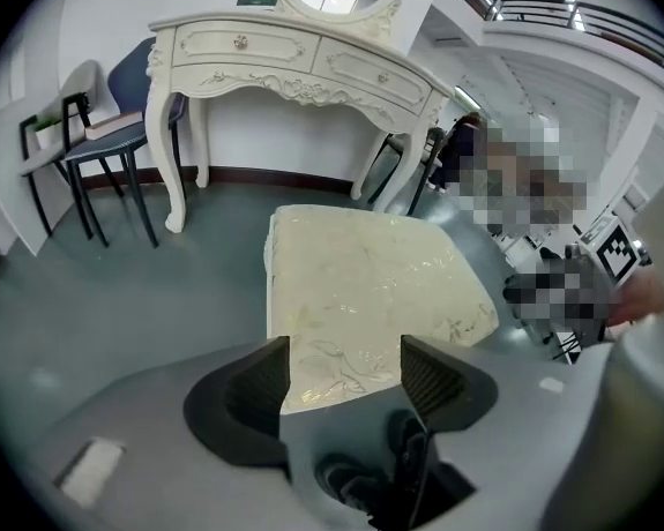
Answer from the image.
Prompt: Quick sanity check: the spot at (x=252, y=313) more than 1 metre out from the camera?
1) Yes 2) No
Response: 2) No

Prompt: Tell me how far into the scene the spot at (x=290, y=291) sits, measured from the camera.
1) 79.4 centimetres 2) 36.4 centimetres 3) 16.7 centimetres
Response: 3) 16.7 centimetres

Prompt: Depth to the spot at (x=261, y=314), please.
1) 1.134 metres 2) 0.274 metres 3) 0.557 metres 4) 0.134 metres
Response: 3) 0.557 metres

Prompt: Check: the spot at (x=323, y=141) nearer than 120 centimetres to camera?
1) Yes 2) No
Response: 1) Yes

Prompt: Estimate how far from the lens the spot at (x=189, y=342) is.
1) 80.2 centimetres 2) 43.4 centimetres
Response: 2) 43.4 centimetres

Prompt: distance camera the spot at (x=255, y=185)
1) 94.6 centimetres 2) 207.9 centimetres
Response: 1) 94.6 centimetres

